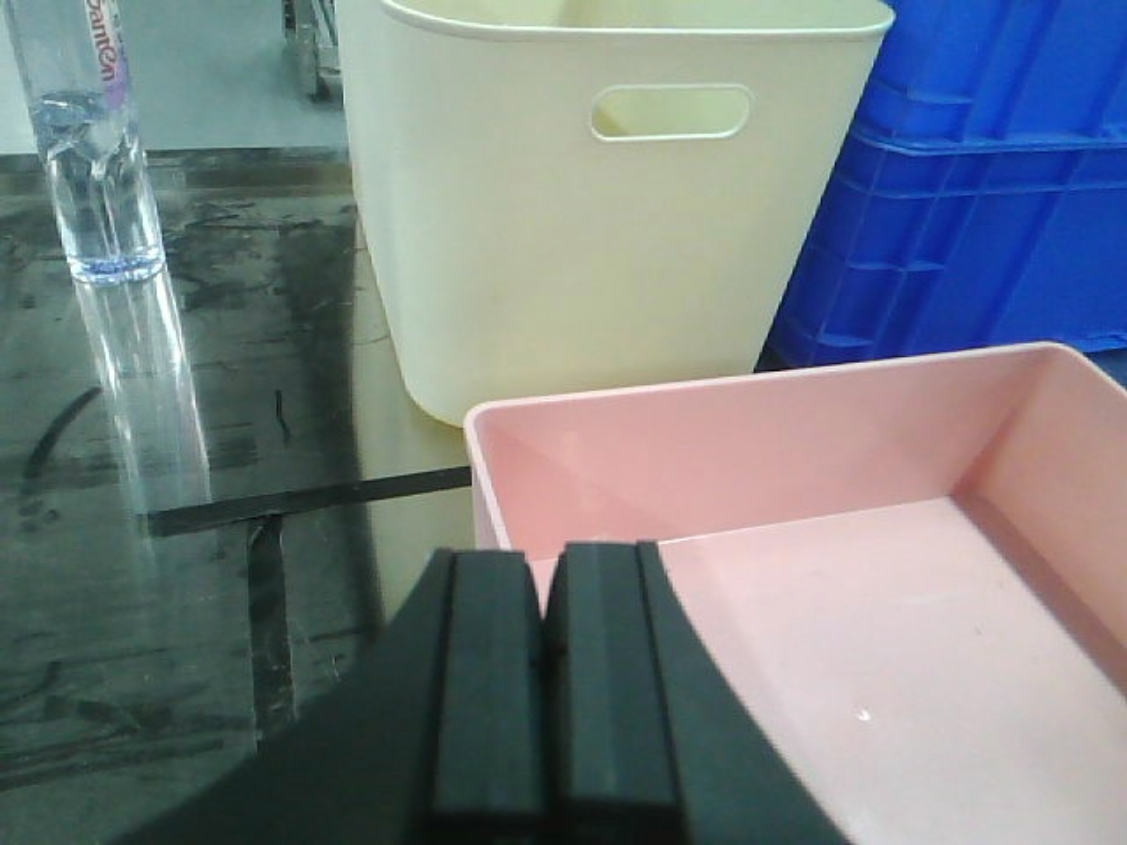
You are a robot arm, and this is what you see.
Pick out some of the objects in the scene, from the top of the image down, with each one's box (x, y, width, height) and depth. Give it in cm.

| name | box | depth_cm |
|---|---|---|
| cream plastic bin | [338, 0, 555, 424] | 41.0 |
| clear plastic bottle | [0, 0, 166, 285] | 51.8 |
| blue plastic crate | [858, 0, 269, 150] | 45.8 |
| blue plastic crate | [770, 130, 357, 236] | 53.2 |
| pink plastic bin | [467, 343, 660, 502] | 45.1 |

